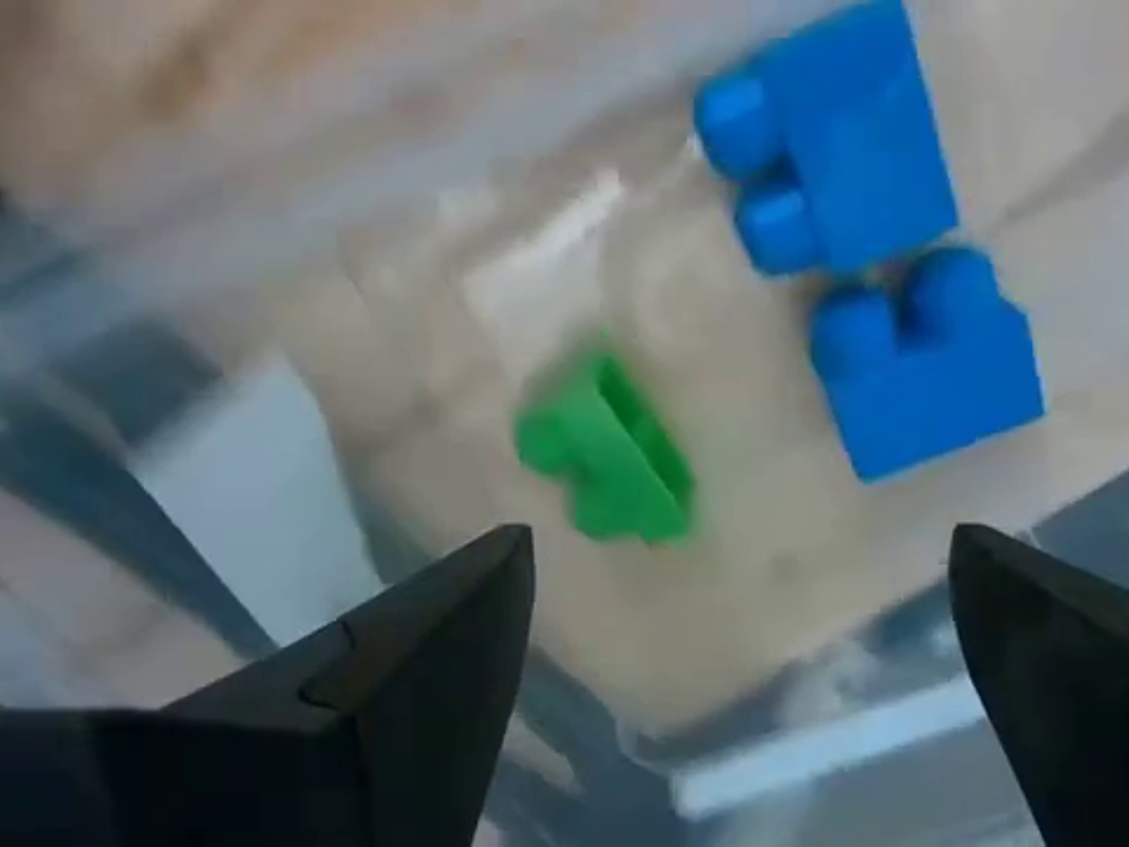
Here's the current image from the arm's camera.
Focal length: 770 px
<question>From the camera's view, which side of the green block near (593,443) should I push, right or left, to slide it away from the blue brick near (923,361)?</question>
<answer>Right.</answer>
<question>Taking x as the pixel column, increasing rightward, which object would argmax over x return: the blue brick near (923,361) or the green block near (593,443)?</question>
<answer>The blue brick.</answer>
